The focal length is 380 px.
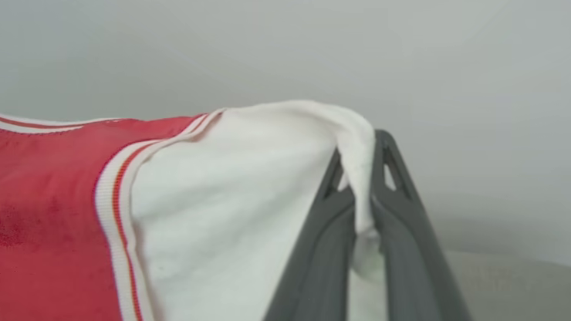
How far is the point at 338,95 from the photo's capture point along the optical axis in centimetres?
47.2

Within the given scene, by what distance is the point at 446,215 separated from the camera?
57.0 cm

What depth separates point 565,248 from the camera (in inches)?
22.30

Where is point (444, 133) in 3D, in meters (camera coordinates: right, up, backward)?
(0.210, 0.035, -0.475)

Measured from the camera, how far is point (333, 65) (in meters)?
0.449

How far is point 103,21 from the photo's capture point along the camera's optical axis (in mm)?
481

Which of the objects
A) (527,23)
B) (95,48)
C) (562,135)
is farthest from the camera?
(95,48)

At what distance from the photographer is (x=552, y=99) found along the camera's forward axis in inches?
16.18

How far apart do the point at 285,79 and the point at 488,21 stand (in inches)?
9.90

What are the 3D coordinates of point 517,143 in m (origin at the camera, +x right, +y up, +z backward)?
(0.311, 0.020, -0.460)

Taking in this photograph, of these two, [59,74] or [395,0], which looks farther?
[59,74]

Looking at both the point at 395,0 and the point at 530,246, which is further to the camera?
the point at 530,246

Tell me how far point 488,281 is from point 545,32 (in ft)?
0.965

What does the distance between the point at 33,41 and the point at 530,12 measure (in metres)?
0.606

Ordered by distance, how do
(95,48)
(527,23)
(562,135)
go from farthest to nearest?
(95,48) > (562,135) > (527,23)

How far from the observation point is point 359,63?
44.0 cm

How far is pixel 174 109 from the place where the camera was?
1.773 ft

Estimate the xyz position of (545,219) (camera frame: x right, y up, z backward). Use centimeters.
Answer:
(40.5, -9.7, -53.4)

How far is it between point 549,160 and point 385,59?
0.918ft

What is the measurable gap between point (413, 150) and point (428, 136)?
0.029 meters

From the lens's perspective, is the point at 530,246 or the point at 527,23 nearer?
the point at 527,23

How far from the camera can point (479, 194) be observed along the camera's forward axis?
0.529m

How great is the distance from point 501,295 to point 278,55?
378mm
